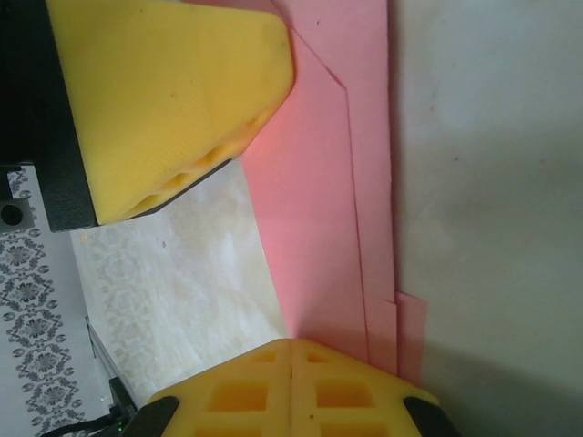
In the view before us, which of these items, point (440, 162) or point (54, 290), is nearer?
point (440, 162)

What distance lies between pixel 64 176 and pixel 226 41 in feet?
0.164

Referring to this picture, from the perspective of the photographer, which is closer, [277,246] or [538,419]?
[538,419]

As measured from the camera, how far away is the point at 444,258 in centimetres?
5.9

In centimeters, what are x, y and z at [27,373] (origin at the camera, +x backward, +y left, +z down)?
(-54.6, 40.7, 23.3)

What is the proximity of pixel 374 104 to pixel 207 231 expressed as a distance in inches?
3.41

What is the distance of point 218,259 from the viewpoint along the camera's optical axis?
0.423ft

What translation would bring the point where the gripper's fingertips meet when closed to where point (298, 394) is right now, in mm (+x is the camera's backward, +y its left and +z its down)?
(29, -1, -4)

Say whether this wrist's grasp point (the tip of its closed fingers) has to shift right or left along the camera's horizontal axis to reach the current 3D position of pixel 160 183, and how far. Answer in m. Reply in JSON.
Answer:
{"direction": "left", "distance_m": 0.029}

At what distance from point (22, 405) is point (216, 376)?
669 mm

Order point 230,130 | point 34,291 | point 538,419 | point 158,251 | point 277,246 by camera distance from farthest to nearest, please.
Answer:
1. point 34,291
2. point 158,251
3. point 277,246
4. point 230,130
5. point 538,419

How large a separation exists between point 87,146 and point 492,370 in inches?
3.59

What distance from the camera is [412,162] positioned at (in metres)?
0.060

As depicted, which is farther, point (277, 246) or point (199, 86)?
point (277, 246)

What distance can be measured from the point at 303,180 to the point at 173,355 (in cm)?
16.5

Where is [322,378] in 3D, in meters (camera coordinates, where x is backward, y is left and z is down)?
(-0.070, -0.006, 0.031)

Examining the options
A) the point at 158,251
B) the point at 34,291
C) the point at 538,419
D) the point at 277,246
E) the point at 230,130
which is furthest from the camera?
the point at 34,291

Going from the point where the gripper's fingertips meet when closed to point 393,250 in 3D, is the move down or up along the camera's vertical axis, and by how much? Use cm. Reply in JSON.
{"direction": "up", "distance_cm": 3.0}

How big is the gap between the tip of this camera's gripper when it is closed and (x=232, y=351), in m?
0.050

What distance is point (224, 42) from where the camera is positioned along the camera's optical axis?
6.8 centimetres

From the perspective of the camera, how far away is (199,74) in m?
0.070

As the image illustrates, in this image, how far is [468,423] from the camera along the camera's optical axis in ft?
0.201

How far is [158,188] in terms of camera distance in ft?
0.264

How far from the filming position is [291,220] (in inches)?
3.44

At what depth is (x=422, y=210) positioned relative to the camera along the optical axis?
6.1 centimetres

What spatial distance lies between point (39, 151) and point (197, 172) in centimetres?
3.8

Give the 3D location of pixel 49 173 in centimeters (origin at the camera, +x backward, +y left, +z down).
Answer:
(-8.4, 5.8, -1.2)
